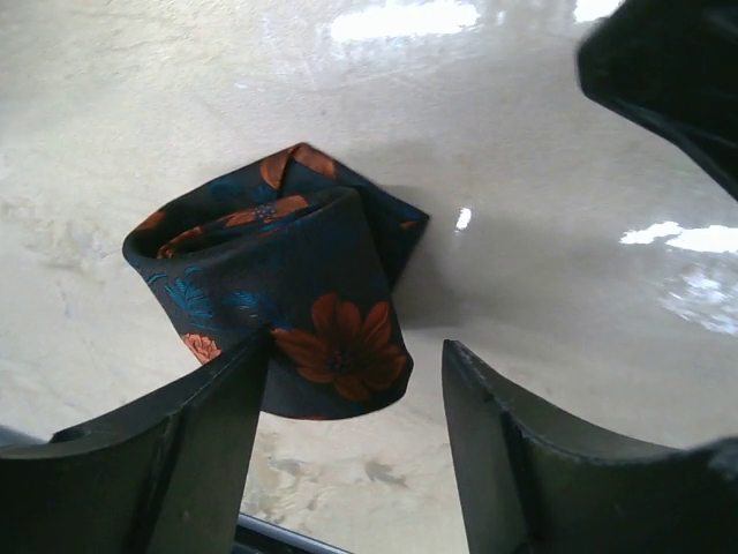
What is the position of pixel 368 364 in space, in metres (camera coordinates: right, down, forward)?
(-0.003, 0.028, 0.149)

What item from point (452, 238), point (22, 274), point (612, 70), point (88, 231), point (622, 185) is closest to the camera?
point (612, 70)

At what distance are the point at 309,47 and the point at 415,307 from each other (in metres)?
0.103

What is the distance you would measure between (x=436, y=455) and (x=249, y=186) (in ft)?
0.471

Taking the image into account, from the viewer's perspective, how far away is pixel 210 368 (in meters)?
0.118

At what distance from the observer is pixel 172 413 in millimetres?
87

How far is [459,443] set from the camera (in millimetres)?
132

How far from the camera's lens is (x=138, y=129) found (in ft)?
0.649

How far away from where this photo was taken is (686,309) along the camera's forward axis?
0.469ft

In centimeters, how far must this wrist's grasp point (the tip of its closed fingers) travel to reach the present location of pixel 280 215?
5.5

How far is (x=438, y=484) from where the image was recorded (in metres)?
0.213

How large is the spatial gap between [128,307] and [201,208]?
0.353ft

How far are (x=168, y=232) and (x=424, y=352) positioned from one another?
0.111 meters

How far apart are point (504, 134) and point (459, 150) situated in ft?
0.050

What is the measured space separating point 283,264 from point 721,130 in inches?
4.15

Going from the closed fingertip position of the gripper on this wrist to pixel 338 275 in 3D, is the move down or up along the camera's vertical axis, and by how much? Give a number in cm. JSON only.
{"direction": "up", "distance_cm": 2.6}

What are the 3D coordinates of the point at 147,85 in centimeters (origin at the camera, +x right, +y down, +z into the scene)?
(-9.6, -8.2, 18.7)

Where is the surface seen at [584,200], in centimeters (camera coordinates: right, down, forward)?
(6.6, -2.6, 14.2)

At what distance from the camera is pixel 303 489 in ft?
0.831

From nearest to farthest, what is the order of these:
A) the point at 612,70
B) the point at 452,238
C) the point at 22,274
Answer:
the point at 612,70 < the point at 452,238 < the point at 22,274

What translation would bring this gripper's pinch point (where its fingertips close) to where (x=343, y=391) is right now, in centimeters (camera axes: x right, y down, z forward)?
(-0.3, 1.3, 0.2)

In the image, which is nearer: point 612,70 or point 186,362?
point 612,70

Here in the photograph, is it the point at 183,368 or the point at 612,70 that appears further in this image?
the point at 183,368

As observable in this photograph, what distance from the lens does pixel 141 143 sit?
0.200 metres

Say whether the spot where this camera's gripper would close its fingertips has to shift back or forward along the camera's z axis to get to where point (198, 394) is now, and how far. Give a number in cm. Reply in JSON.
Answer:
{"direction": "back", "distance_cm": 4.8}

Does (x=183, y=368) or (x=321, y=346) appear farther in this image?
(x=183, y=368)

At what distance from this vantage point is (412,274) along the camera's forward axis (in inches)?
6.89
